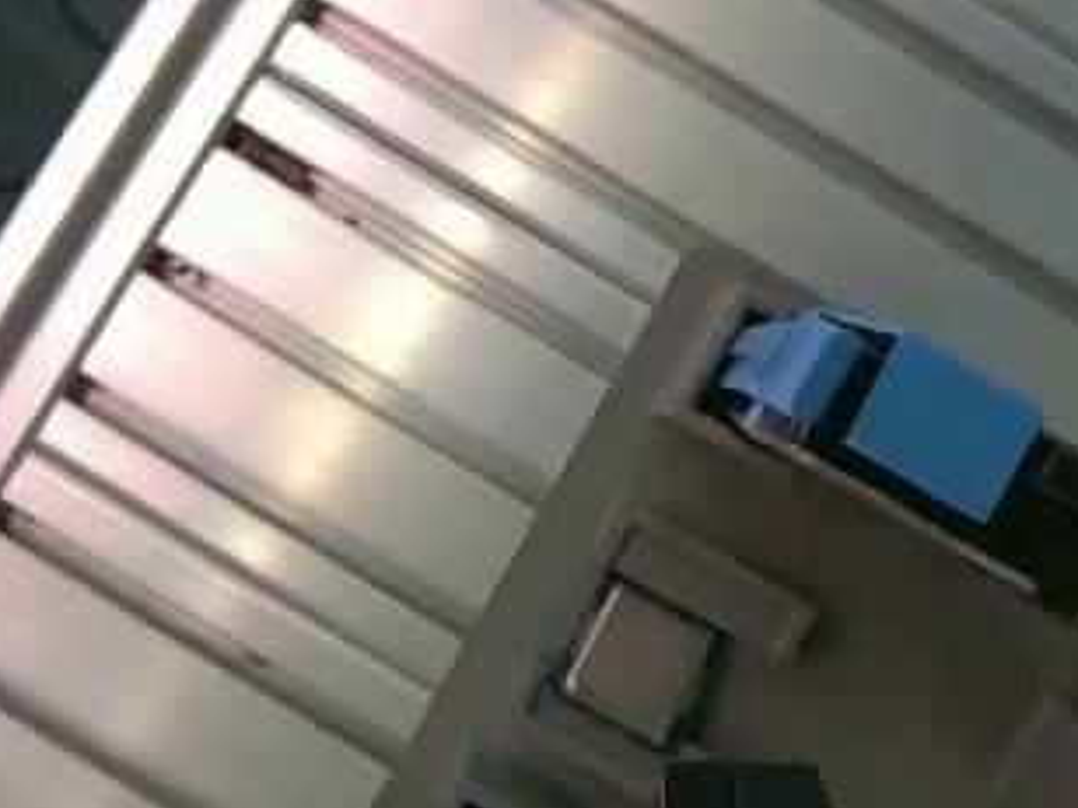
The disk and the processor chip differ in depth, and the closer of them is the disk.
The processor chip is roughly 3 centimetres across.
